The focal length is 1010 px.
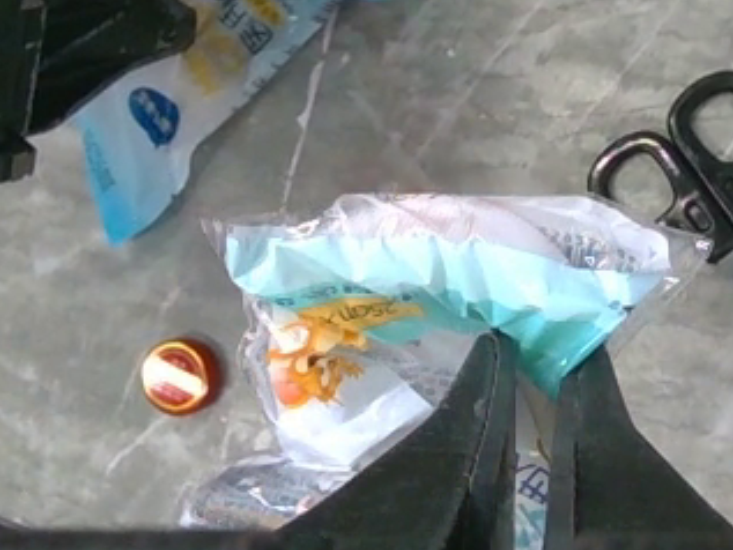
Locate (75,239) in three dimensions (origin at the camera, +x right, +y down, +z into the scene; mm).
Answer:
(-100, -13, 385)

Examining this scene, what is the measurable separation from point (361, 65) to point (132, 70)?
0.253ft

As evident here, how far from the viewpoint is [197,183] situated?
363mm

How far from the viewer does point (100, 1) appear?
298 millimetres

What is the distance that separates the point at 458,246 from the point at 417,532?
65mm

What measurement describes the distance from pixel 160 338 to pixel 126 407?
0.093 ft

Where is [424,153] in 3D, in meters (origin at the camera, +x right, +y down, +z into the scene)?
(0.020, -0.039, 0.328)

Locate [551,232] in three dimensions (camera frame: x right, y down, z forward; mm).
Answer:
(26, -6, 139)

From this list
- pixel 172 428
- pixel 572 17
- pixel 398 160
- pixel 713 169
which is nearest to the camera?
pixel 713 169

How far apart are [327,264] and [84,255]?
0.256m

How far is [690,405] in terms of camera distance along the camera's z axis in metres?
0.296

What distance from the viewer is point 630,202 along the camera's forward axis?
30.0cm

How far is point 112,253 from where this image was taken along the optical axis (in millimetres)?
378

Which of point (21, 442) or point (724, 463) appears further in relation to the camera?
point (21, 442)

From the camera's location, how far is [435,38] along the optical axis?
12.76 inches

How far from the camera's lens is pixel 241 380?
1.181 ft

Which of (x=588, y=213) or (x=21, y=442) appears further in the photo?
(x=21, y=442)

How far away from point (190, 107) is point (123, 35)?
0.042m

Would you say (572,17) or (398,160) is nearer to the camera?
(572,17)

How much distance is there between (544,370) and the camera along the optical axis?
129 millimetres

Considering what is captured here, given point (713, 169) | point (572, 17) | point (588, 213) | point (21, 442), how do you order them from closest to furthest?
point (588, 213) < point (713, 169) < point (572, 17) < point (21, 442)

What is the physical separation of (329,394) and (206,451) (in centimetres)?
22.2

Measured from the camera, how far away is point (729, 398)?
29.1 cm
